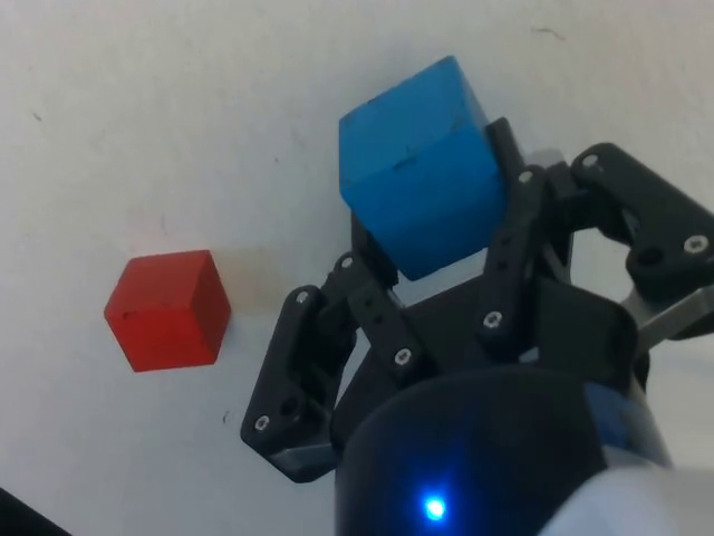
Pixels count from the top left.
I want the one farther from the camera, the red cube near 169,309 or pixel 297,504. pixel 297,504
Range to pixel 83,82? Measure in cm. 34.1 cm
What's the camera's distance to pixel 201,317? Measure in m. 0.380 m
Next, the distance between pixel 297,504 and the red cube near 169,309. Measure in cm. 27.1 cm
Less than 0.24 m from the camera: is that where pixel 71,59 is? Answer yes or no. no
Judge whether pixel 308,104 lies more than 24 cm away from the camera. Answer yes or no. yes
